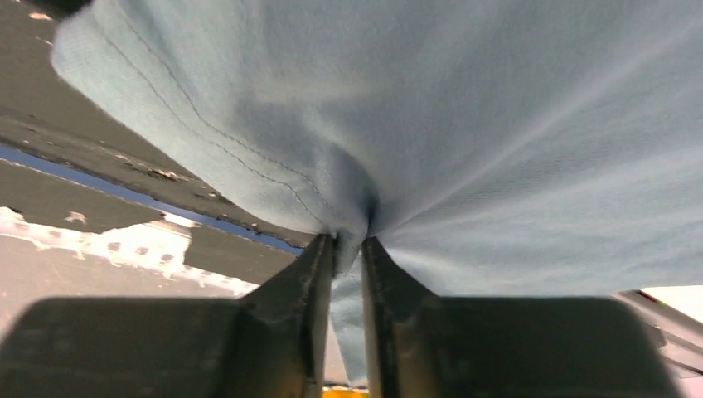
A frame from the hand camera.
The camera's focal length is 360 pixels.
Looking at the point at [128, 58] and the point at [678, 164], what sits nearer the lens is the point at [128, 58].
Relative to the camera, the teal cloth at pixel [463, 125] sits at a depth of 9.8 cm.
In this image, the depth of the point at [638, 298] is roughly 19.8 cm.
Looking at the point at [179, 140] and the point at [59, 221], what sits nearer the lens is the point at [179, 140].
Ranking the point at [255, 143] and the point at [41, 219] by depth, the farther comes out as the point at [41, 219].
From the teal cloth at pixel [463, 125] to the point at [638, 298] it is 17.9 cm.
